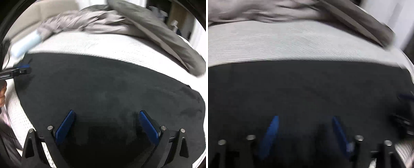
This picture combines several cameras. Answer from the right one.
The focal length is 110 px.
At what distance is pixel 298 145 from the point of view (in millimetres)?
134

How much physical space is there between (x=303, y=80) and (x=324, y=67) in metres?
0.075

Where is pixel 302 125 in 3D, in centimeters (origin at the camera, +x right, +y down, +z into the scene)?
(-1.3, 6.5, 15.6)

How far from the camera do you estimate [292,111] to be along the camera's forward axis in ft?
0.546

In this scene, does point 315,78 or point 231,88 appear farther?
point 315,78

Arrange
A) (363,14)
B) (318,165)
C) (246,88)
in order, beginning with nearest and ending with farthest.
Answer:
(318,165) → (246,88) → (363,14)

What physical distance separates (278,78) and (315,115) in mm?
102

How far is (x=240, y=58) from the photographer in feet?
0.736

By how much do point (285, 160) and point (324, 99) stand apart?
0.420 ft

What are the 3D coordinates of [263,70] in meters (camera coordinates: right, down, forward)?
(-0.103, -0.031, 0.209)

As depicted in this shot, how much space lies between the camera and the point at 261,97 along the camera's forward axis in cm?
16.9

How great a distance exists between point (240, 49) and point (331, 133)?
32.1cm

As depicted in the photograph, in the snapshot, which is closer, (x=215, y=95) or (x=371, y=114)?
(x=215, y=95)

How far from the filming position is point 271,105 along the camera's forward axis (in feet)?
0.540

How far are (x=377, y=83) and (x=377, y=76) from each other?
0.146ft

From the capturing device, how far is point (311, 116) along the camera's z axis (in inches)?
6.68

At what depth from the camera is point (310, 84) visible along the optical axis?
0.215m

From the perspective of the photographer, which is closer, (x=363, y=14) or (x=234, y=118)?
(x=234, y=118)

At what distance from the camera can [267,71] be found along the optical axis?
21.1 cm

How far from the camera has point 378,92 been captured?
0.259m

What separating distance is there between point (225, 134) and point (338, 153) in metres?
0.180

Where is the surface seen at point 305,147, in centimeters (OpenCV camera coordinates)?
(-0.7, 9.2, 13.3)

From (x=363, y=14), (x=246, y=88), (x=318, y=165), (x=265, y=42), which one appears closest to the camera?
(x=318, y=165)
